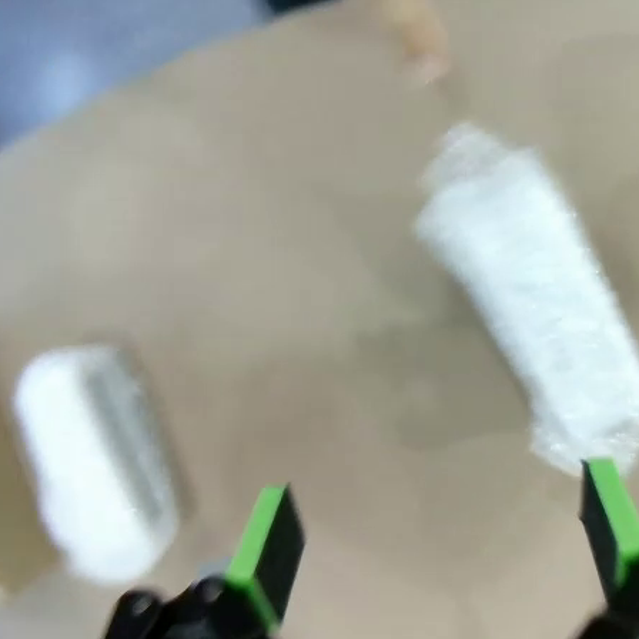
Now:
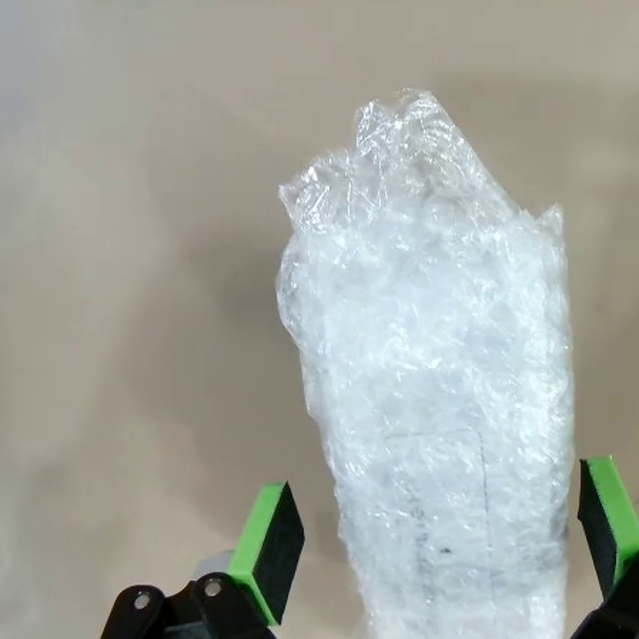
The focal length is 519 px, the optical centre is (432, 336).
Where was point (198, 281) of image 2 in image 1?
[365, 288]
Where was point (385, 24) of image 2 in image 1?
[413, 116]
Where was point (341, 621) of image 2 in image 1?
[522, 488]
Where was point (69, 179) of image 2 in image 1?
[255, 262]
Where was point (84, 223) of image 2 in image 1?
[276, 284]
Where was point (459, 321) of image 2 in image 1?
[515, 211]
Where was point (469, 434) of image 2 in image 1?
[540, 255]
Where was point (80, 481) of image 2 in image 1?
[310, 466]
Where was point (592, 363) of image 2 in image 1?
[596, 244]
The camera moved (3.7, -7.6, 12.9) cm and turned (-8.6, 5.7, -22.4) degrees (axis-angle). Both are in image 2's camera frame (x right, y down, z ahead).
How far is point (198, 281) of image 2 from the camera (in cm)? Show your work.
In image 1: (365, 288)
Lens distortion: too large to triangulate
Depth ≈ 17.7 cm
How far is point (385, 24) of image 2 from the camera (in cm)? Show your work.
In image 1: (413, 116)
Lens distortion: too large to triangulate
Depth ≈ 15.2 cm
